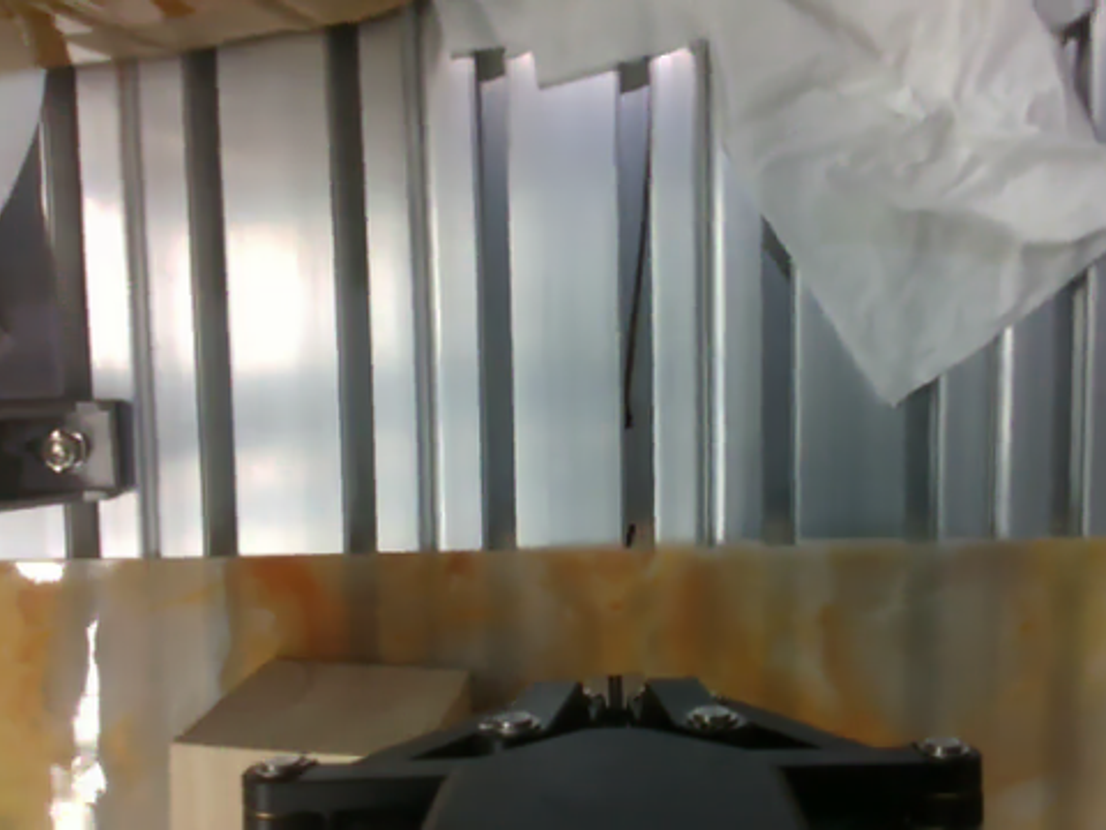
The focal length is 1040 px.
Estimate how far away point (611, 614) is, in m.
0.30
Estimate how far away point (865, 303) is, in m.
0.29
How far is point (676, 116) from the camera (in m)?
0.29
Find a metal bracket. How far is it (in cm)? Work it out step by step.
Location: (3, 453)
Opposite edges: (21, 406), (29, 505)
Span in the image = √((29 - 21)² + (505 - 406)²) = 99 px
Physical span ≈ 2.8 cm
Depth = focal length · physical span / span in the image = 1040 · 2.8 / 99 = 29.4 cm
